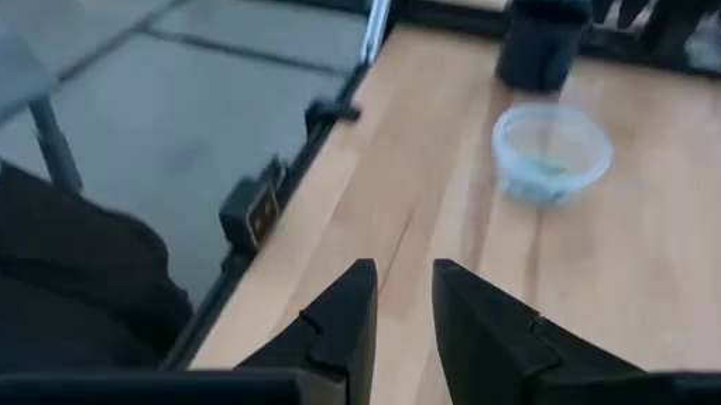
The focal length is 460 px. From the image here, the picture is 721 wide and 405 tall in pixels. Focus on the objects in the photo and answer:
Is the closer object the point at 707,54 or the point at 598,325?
the point at 598,325

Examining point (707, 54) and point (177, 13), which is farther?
point (177, 13)

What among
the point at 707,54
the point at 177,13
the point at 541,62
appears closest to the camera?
the point at 541,62

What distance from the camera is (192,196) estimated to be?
5.025ft

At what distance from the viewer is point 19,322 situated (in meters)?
0.592

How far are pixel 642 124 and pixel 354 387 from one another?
0.574m

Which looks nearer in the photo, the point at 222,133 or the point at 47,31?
the point at 222,133

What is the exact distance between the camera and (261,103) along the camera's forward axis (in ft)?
6.271

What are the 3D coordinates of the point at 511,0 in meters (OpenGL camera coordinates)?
(0.177, 0.237, -0.536)

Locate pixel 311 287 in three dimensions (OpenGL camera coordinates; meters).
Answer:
(-0.040, -0.069, -0.372)

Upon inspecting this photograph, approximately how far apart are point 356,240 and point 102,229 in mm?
540

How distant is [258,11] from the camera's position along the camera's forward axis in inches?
99.74

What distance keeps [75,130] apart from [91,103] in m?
0.178

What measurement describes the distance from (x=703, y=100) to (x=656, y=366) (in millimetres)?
391

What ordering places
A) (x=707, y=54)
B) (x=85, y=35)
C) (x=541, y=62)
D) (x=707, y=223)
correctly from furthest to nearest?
(x=85, y=35) > (x=707, y=54) > (x=541, y=62) > (x=707, y=223)

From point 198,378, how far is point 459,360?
0.062 m

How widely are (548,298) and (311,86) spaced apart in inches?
69.95

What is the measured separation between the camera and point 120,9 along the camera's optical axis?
2.550m

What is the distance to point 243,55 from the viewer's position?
2176mm

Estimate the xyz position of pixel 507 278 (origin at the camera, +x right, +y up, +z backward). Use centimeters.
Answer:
(12.1, -6.3, -38.0)

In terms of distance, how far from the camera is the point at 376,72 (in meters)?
0.589

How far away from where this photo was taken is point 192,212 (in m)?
1.486

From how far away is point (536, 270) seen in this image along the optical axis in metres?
0.386
